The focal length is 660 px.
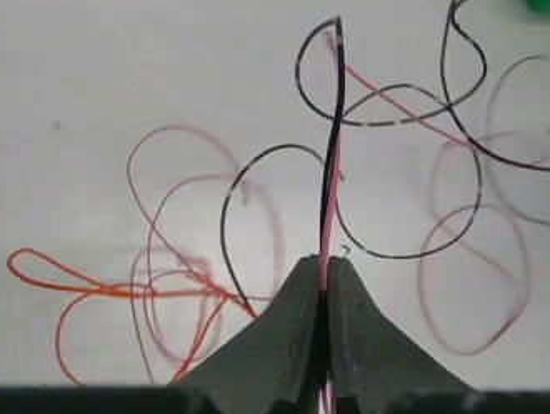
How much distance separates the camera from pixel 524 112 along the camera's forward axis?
1.648 ft

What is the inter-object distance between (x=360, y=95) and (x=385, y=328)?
0.373 m

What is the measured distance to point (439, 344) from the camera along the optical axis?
46.2 centimetres

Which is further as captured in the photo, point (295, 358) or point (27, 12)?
point (27, 12)

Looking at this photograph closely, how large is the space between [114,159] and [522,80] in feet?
1.046

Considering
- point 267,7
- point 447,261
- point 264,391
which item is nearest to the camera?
point 264,391

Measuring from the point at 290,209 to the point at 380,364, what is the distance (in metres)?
0.350

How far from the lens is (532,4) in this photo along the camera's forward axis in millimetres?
507

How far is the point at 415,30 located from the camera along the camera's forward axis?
0.476 meters

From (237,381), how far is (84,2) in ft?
1.215

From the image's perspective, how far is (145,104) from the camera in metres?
0.409

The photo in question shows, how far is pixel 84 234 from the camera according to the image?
15.45 inches

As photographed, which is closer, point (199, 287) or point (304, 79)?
point (199, 287)

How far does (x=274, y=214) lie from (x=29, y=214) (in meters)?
0.147

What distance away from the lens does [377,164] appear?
1.500 feet

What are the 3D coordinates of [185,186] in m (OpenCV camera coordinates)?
(-0.055, -0.013, 0.413)

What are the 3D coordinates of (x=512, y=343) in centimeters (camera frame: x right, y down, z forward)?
(18.0, 10.3, 48.3)

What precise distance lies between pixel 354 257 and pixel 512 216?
0.139m

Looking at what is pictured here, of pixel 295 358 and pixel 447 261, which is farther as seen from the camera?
pixel 447 261

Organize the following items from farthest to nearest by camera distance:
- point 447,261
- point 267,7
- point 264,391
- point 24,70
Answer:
point 447,261 → point 267,7 → point 24,70 → point 264,391

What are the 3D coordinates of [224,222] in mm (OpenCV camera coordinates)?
(-31, 10, 419)

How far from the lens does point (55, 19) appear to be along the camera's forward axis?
1.301ft

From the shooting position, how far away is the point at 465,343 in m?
0.470
